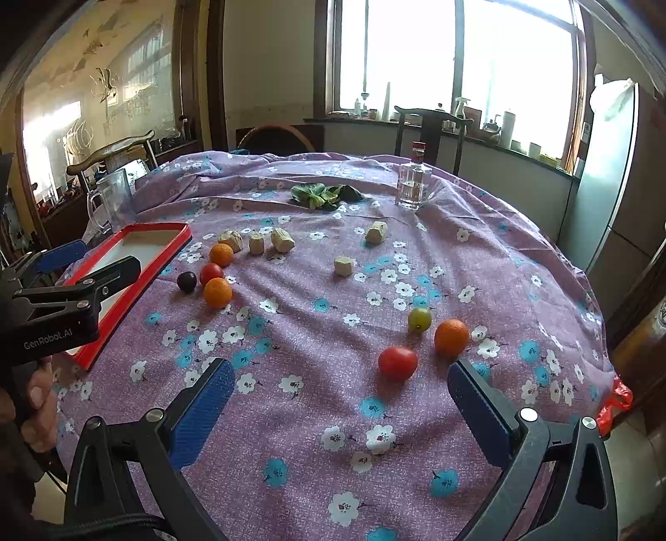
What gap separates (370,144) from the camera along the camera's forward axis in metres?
1.490

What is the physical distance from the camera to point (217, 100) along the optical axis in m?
1.374

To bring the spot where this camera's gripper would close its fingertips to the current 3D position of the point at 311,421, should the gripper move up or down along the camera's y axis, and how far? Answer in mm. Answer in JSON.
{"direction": "down", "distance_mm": 72}

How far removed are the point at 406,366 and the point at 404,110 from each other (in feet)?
4.985

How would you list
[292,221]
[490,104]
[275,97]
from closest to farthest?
[292,221], [490,104], [275,97]

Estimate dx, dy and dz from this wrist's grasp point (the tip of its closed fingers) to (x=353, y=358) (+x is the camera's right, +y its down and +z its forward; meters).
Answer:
(0.012, 0.031, 0.104)

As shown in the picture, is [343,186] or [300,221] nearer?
[300,221]

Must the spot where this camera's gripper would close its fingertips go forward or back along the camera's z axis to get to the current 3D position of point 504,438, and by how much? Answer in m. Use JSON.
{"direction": "back", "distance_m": 0.075}

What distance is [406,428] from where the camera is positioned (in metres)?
0.176

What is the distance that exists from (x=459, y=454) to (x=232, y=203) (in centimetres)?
56.1

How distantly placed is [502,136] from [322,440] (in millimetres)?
1782

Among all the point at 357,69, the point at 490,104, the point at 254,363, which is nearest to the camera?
the point at 254,363

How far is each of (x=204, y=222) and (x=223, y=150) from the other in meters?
1.676

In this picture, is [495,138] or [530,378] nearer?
[530,378]

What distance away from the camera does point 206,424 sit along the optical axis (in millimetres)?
75

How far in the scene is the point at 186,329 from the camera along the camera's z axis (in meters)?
0.253

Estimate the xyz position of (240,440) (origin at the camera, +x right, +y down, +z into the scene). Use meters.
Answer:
(-0.079, 0.125, 0.169)

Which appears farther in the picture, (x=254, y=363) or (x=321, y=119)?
(x=321, y=119)

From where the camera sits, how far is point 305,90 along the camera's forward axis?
140.2cm

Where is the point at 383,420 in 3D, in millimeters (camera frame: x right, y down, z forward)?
(36, 108, 184)

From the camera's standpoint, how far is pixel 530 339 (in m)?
0.191

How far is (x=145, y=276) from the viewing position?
0.291m

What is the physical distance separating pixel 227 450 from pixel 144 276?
27.1cm

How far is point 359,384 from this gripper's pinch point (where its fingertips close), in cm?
9.9

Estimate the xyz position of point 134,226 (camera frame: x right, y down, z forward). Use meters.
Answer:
(-0.434, -0.127, 0.404)

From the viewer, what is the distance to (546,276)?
33.4 cm

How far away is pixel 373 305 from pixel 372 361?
0.076m
